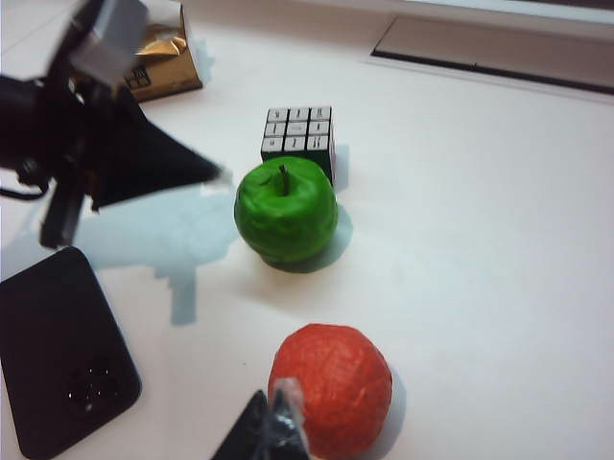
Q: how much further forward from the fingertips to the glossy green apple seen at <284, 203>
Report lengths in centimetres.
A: About 20.9cm.
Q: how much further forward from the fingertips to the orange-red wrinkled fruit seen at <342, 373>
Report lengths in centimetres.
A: About 9.5cm.
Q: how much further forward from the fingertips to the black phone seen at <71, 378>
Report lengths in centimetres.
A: About 14.2cm.
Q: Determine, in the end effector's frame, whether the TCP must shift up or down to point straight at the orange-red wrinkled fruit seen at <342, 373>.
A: Down.
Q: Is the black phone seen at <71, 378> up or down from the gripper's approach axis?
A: Down.
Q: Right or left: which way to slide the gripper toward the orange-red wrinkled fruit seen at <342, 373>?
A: Right.
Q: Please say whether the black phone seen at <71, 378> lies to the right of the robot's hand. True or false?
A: False.
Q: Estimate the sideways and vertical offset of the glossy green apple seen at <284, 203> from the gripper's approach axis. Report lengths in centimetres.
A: Left: 1.5cm / down: 6.4cm.
